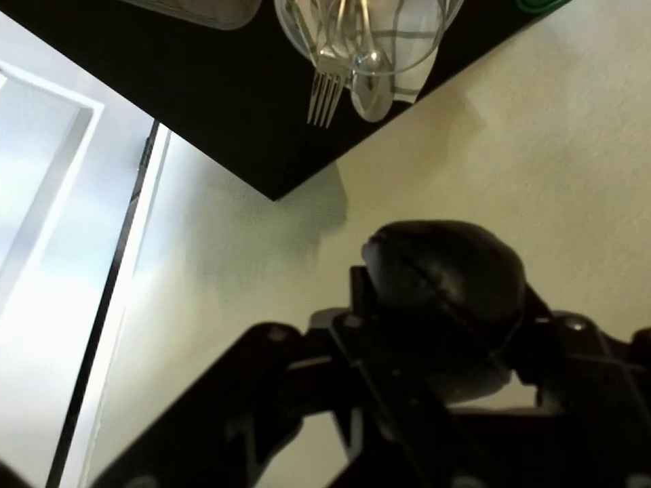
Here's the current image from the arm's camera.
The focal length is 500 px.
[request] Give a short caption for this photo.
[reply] Gripper near a table corner with cutlery
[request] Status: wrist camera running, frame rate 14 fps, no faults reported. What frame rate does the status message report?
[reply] The status message reports a frame rate of 14 fps.
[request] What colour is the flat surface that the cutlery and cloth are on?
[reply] The surface is black.
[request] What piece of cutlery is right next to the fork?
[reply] A spoon is right next to the fork.
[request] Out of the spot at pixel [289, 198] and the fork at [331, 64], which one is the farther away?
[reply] spot at pixel [289, 198]
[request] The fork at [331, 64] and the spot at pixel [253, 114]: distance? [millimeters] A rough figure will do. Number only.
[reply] 193
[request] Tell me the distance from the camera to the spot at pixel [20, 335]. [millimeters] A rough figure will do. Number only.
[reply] 810
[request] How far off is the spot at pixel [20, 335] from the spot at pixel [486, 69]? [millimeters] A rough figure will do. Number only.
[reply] 789
